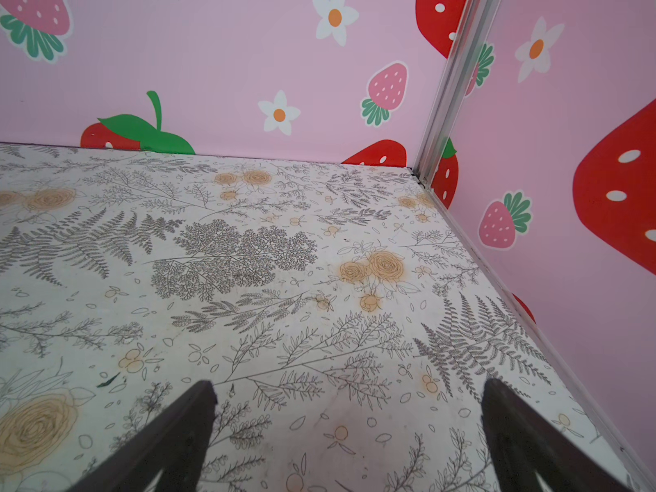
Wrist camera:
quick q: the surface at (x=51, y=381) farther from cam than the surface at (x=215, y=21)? no
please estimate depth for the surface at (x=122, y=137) Depth: 431 mm.
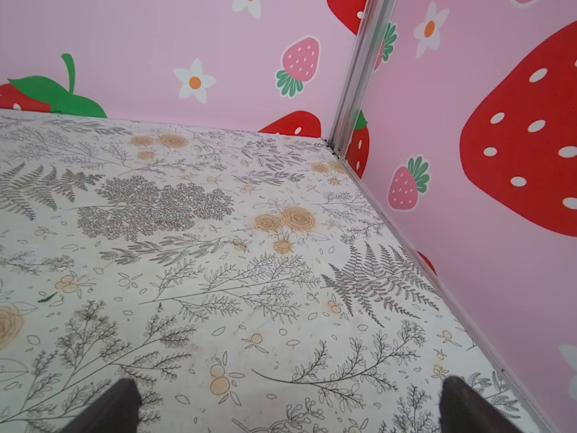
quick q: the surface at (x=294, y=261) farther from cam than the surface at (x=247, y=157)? no
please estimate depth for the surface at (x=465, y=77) Depth: 370 mm.
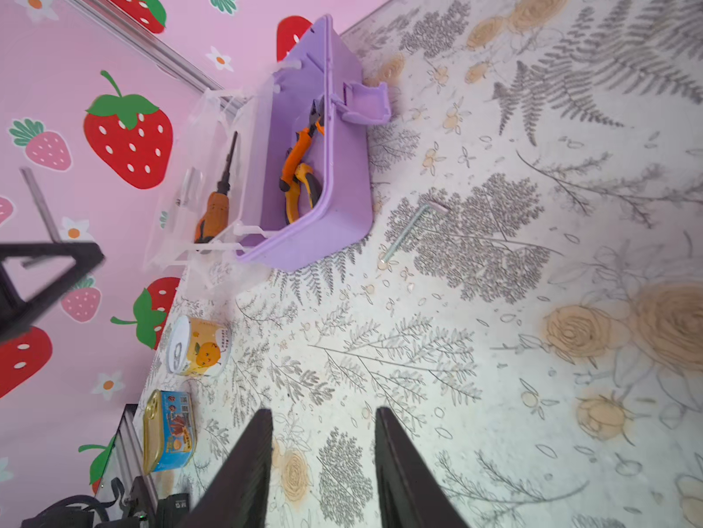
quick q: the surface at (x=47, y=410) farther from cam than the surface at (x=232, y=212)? yes
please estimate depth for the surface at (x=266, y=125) Depth: 349 mm.
